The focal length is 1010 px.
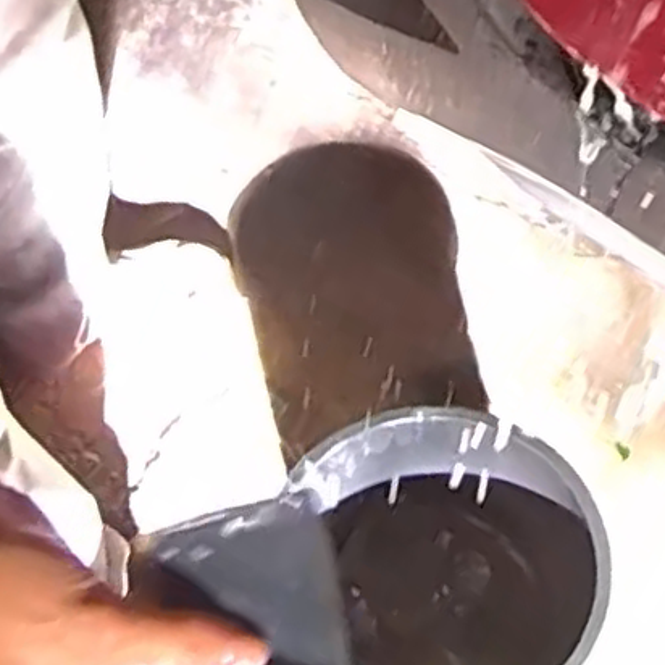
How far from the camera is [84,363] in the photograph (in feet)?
3.66

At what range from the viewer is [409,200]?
1.19 meters

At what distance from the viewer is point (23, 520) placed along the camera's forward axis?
13.84 inches

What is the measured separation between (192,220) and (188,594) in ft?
2.76

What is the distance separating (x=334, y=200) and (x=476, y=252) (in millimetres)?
177

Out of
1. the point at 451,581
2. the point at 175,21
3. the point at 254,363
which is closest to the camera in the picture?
the point at 451,581

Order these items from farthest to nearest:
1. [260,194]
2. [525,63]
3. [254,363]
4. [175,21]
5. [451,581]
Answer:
[175,21] > [260,194] > [254,363] > [451,581] > [525,63]

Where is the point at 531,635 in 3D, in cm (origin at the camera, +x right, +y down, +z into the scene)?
(18.6, 28.2, 92.5)

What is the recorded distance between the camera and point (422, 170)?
120.0cm

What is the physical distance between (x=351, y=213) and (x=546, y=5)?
0.70m

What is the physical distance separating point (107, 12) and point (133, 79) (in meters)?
0.12

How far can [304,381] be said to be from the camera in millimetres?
1066

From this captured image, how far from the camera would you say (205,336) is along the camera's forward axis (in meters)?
1.10

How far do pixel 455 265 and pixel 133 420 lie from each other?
39.9cm

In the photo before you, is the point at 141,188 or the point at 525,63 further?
the point at 141,188

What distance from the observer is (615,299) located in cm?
110.5

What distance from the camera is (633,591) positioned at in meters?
1.02

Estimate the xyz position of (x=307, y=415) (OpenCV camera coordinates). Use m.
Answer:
(-0.026, 0.087, 1.044)

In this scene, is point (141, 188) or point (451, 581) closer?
point (451, 581)

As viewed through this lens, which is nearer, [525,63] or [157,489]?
[525,63]

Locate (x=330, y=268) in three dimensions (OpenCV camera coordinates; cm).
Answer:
(-0.3, -7.2, 114.5)

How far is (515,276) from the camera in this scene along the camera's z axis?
113.5 centimetres

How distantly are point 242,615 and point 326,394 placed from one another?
691mm
